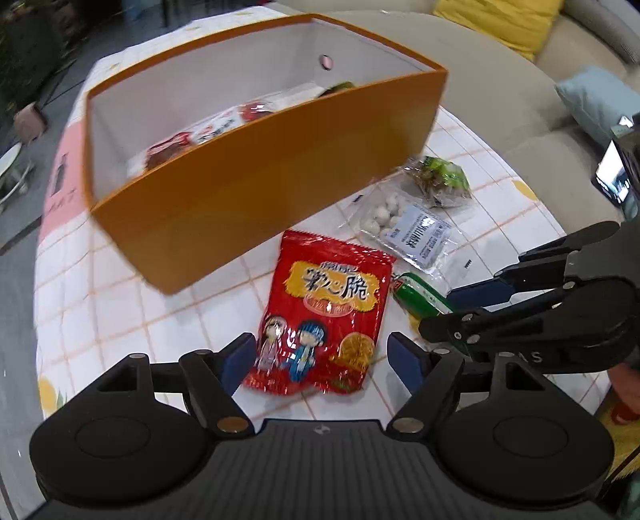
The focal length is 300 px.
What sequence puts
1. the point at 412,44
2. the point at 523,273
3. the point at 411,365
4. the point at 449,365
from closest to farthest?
the point at 449,365, the point at 411,365, the point at 523,273, the point at 412,44

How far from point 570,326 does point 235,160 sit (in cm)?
18.8

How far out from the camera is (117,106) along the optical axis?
0.23 meters

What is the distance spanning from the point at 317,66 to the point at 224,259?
305mm

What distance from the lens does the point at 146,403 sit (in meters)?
0.06

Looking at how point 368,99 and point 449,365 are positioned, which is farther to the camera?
point 368,99

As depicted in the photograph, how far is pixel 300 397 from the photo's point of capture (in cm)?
19.2

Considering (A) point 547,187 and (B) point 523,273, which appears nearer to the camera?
(B) point 523,273

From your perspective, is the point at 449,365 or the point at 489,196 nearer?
the point at 449,365

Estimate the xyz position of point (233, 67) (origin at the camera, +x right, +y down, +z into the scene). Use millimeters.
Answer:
(-109, -244, 291)

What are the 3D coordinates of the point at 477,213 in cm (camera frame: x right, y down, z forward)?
(15.9, -5.6, 27.6)

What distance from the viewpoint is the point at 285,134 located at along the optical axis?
0.553ft

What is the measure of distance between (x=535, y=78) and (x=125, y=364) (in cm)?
91.1

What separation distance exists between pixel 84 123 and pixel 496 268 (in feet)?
1.29

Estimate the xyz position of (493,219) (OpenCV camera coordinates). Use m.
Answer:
(0.179, -0.051, 0.274)

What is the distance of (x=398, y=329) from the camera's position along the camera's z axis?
21.7 cm

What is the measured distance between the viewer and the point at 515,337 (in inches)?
4.26

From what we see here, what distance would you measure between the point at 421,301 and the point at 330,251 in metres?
0.07

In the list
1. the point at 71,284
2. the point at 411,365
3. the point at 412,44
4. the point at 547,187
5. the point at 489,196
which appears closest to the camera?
the point at 411,365

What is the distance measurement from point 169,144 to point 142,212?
0.21 m

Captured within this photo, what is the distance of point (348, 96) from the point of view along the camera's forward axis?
17.2 cm

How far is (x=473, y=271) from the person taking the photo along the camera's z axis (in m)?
0.24

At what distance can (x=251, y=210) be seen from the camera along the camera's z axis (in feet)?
0.67
